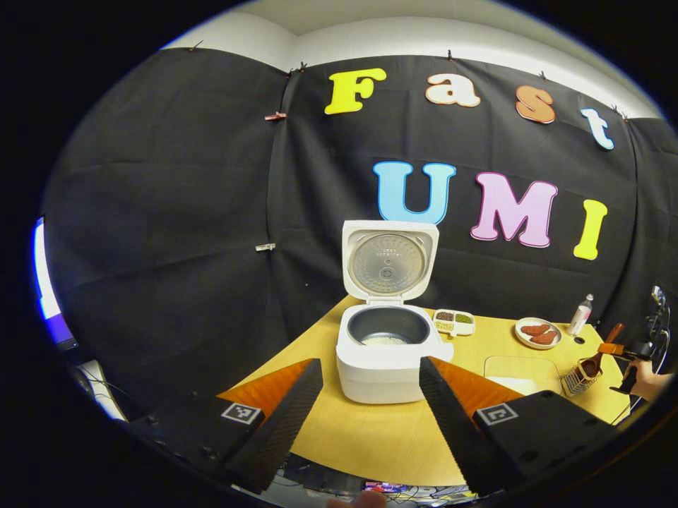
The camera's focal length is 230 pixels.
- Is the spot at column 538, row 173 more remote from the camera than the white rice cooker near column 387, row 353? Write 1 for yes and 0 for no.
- 1
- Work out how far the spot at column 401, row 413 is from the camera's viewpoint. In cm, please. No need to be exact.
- The spot at column 401, row 413 sits about 37cm away.
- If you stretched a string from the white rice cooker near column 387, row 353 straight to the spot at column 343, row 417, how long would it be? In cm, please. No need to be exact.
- Best guess: 21cm.
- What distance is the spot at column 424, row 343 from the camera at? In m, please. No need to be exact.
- Roughly 0.44m from the viewpoint.
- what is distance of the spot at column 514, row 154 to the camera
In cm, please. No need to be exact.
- The spot at column 514, row 154 sits about 60cm away.
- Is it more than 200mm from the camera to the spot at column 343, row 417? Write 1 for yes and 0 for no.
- 1
